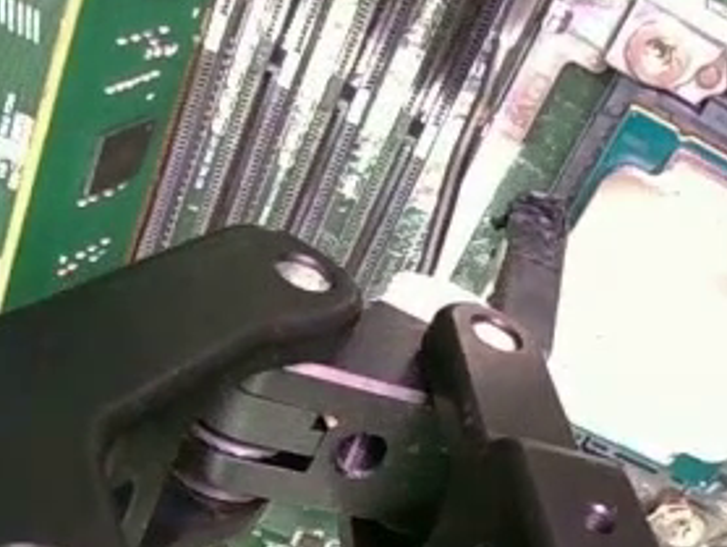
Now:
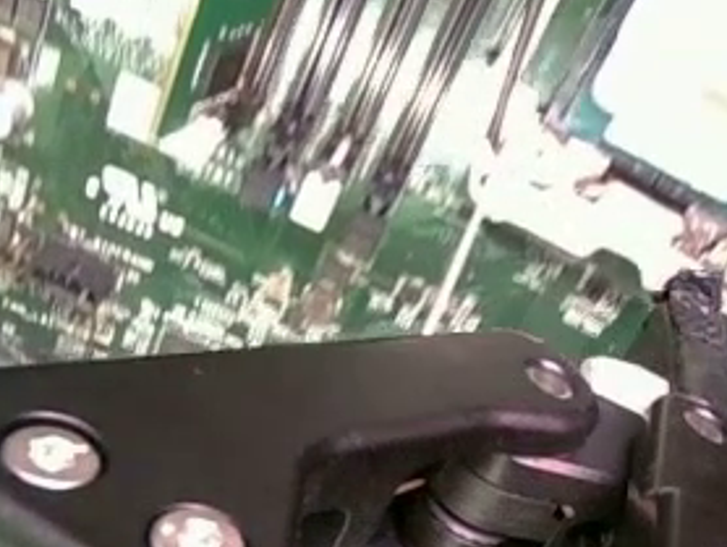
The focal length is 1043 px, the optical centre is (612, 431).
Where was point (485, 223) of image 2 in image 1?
hidden
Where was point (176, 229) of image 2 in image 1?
hidden
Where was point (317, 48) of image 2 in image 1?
hidden
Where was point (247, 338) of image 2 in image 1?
out of view
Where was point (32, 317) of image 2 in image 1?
out of view
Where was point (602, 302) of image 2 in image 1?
out of view
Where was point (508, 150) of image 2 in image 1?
hidden
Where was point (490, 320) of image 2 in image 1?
out of view
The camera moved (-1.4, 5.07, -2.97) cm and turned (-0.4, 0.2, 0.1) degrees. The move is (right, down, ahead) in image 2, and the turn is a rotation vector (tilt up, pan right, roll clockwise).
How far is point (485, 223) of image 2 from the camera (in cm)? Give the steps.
In image 1: hidden, so can't triangulate
Depth by eye ≈ 21.8 cm
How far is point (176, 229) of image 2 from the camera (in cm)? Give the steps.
In image 1: hidden, so can't triangulate
Depth by eye ≈ 22.0 cm
